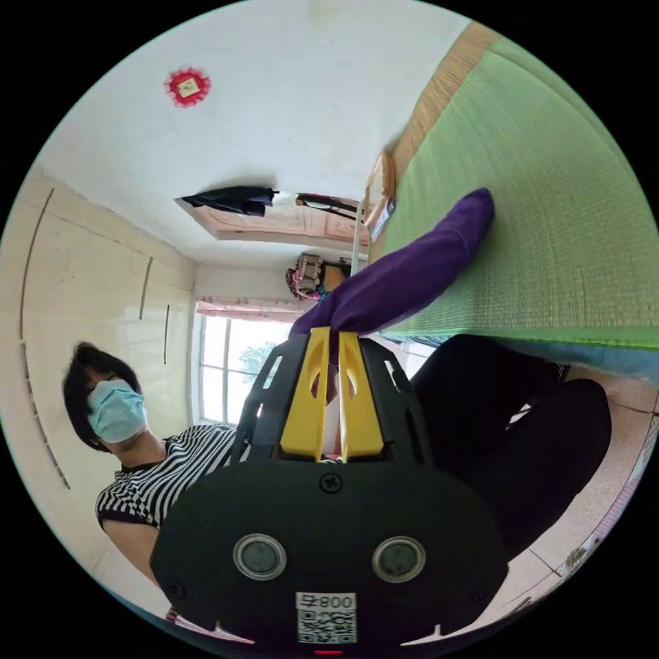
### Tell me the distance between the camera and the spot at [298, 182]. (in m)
I'd estimate 1.42 metres.

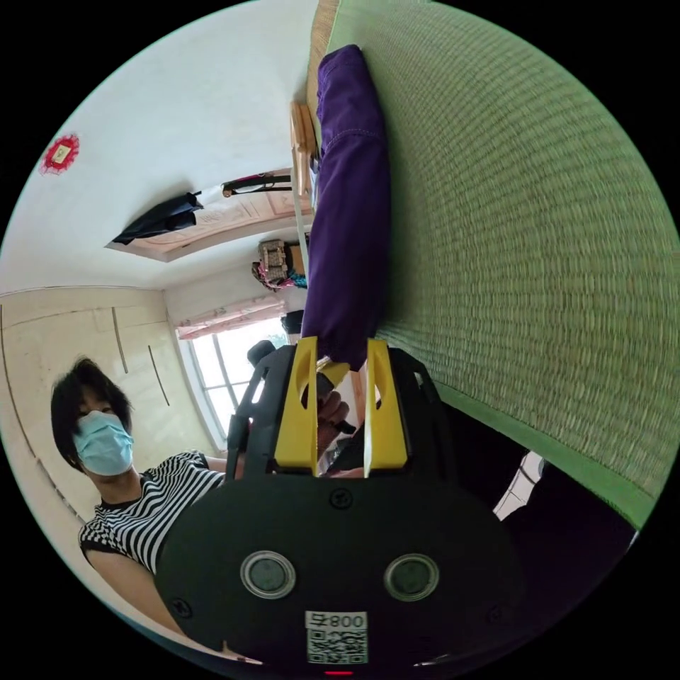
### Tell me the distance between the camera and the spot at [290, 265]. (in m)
I'd estimate 3.04 metres.

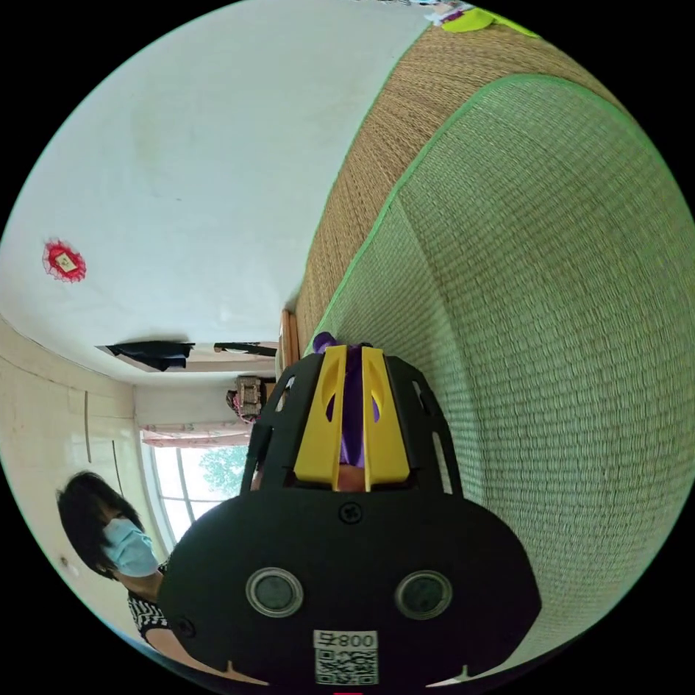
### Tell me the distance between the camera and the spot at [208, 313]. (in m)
I'd estimate 1.24 metres.

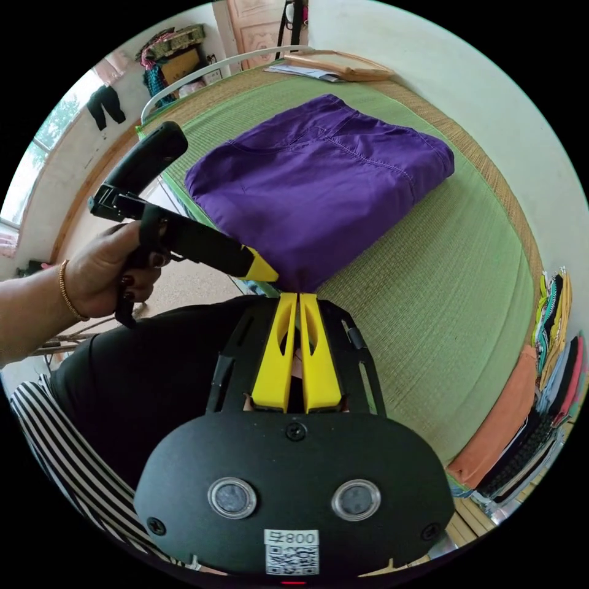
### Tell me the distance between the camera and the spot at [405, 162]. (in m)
I'd estimate 0.26 metres.

